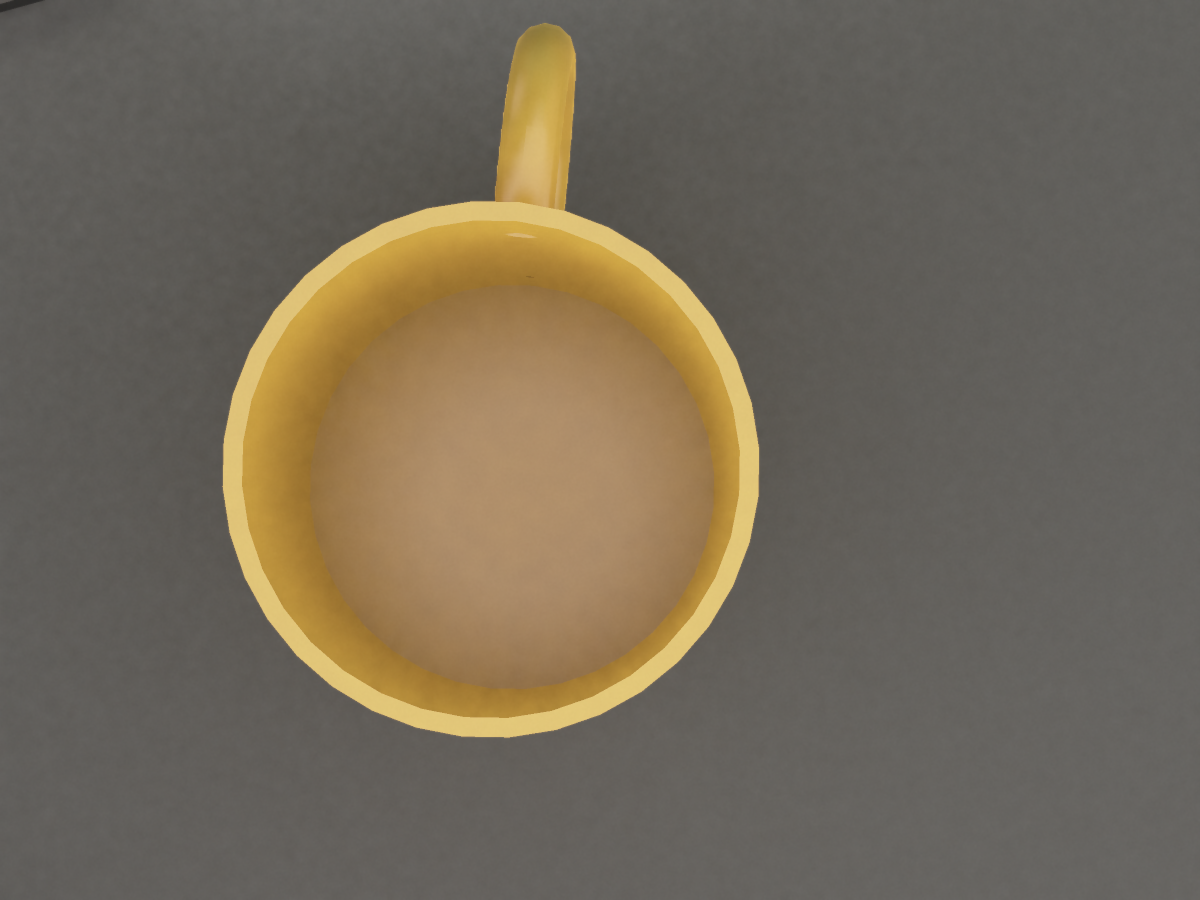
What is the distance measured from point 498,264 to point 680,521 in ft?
0.217

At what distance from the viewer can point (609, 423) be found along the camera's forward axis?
1.633 ft

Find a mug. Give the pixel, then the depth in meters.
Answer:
(493,451), 0.498 meters

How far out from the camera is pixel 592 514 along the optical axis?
49.7 cm

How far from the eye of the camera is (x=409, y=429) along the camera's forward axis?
1.633 feet

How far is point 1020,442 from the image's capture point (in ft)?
1.646

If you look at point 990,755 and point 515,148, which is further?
point 990,755

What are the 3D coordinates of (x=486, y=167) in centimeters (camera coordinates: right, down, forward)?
(-2.2, -5.5, 50.4)

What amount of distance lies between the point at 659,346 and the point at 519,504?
0.040 m

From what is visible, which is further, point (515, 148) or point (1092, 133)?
point (1092, 133)

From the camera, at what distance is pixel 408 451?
0.498 m

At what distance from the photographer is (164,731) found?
1.638 feet

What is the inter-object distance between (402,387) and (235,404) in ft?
0.316

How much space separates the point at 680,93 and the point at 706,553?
0.304 feet

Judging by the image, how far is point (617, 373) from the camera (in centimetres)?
49.8

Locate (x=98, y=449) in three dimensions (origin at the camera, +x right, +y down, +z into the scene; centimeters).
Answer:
(-9.7, 0.0, 50.2)

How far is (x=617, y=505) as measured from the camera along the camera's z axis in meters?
0.497
